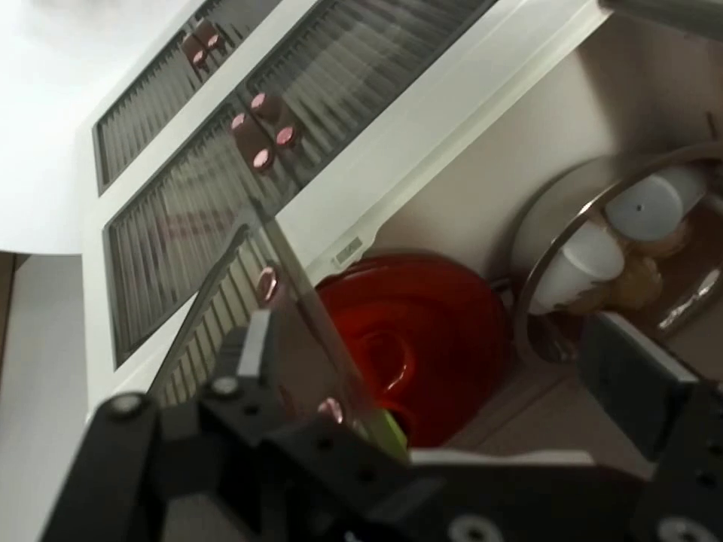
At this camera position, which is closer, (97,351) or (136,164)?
(97,351)

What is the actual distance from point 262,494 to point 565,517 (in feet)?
0.165

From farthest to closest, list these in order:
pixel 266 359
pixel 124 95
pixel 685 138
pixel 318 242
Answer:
pixel 124 95 > pixel 685 138 > pixel 318 242 > pixel 266 359

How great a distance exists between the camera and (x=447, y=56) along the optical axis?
1.117 ft

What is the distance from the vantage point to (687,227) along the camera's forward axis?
398mm

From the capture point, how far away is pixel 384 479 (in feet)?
0.275

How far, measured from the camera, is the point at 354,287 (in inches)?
13.73

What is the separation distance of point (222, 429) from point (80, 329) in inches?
44.82

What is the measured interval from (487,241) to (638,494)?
0.329 meters

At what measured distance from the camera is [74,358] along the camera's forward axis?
3.464 ft

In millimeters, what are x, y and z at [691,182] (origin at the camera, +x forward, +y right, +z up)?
(358, 203, 55)

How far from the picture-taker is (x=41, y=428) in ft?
3.278

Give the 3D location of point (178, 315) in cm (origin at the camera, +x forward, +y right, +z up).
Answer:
(37.6, -12.7, -3.1)

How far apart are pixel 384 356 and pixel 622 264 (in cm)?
16.1

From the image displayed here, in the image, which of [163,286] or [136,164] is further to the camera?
[136,164]

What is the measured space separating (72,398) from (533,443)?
0.849 meters

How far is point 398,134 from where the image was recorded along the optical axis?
0.336 m

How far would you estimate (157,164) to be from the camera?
52.8cm

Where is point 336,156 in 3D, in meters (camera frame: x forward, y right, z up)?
(0.358, -0.017, 0.075)

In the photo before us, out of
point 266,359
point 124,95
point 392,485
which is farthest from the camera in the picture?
point 124,95

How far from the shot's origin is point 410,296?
1.237 ft

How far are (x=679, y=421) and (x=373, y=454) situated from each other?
0.185ft
